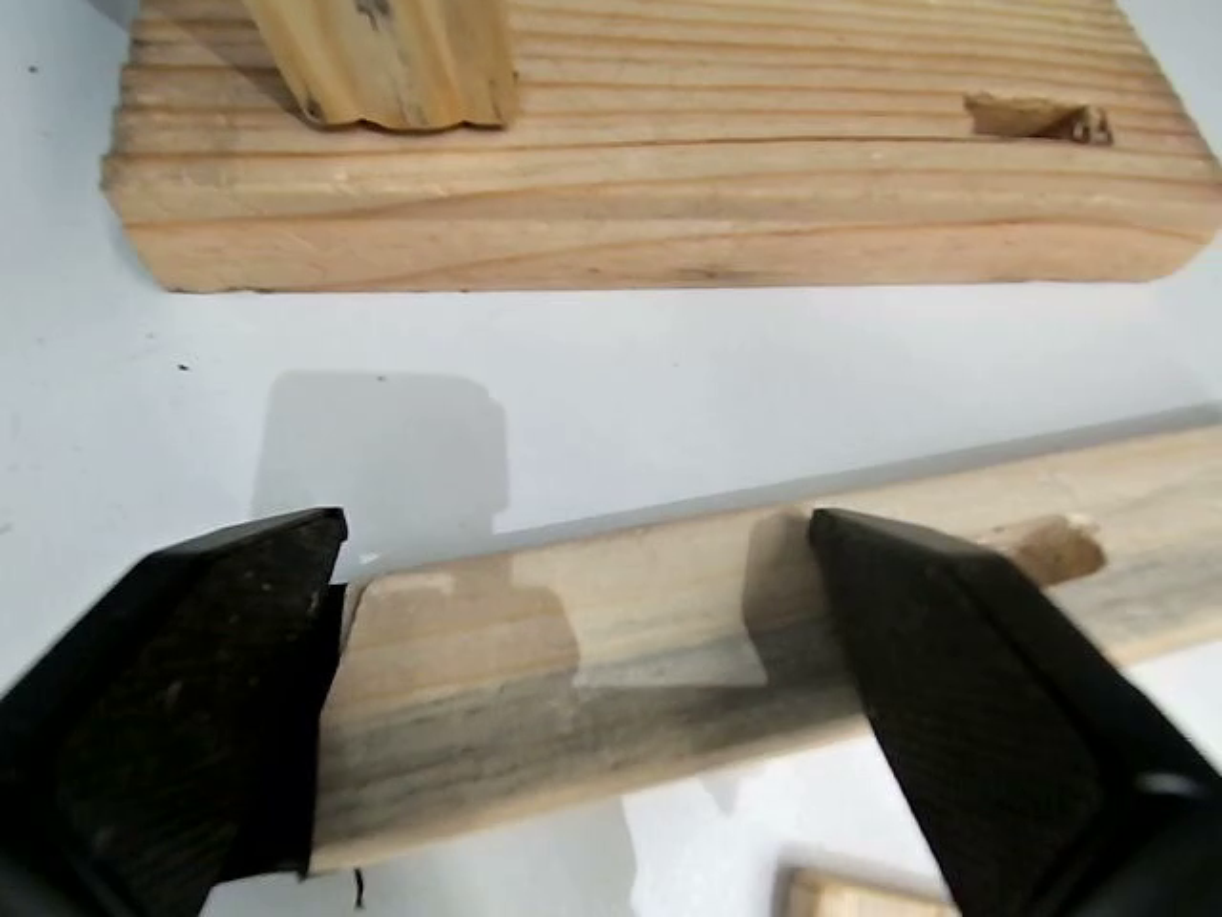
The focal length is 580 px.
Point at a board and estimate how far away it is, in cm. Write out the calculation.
Location: (524, 682)
Opposite edges: (732, 515), (794, 747)
Span in the image = sqrt((794 - 732)^2 + (747 - 515)^2) = 240 px
True span: about 3.9 cm
Depth = focal length * true span / span in the image = 580 * 3.9 / 240 = 9.4 cm
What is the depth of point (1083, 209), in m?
0.14
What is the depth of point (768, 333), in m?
0.14
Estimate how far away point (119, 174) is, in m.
0.11
